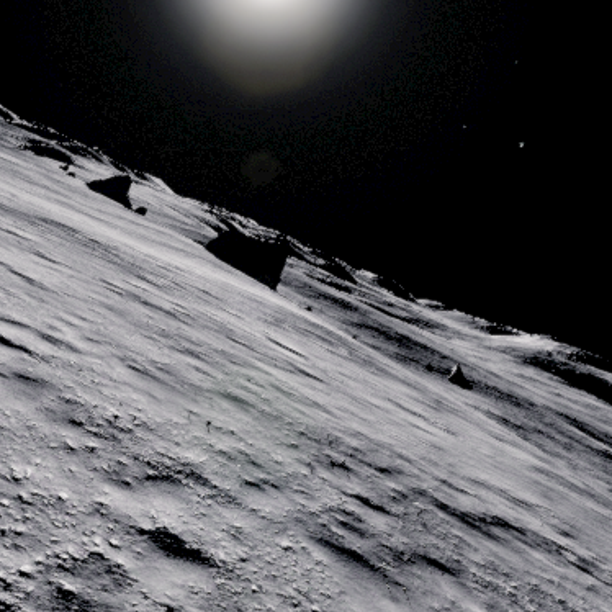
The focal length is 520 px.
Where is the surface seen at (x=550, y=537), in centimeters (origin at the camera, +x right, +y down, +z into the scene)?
(493, 461, 1217)

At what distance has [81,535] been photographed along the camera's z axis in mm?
4454

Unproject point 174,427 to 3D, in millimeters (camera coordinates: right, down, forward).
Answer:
(-1831, 1619, 7365)

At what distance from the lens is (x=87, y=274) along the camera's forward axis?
14.6 meters

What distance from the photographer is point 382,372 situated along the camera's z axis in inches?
1046

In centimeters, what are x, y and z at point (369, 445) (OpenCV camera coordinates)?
(123, 278, 1153)

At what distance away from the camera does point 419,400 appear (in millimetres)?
23694

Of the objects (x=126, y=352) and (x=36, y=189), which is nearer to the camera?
(x=126, y=352)

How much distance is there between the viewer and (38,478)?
4.82 m

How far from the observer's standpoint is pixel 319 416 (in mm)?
11754

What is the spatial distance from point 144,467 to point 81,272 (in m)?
9.96

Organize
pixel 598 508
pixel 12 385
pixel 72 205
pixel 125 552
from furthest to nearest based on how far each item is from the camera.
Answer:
pixel 72 205 → pixel 598 508 → pixel 12 385 → pixel 125 552

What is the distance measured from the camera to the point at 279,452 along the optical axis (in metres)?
8.52

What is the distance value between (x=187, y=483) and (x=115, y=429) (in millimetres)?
1119

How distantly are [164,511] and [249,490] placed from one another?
5.17 ft

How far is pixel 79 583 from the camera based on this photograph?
13.1 feet

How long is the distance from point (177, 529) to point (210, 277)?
28.0 m

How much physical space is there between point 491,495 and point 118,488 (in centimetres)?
1002

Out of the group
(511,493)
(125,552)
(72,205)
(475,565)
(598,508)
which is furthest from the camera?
(72,205)

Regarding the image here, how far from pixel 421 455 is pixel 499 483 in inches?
115

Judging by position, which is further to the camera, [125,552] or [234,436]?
[234,436]

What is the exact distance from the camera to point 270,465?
7.87 m

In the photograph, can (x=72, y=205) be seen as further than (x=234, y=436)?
Yes
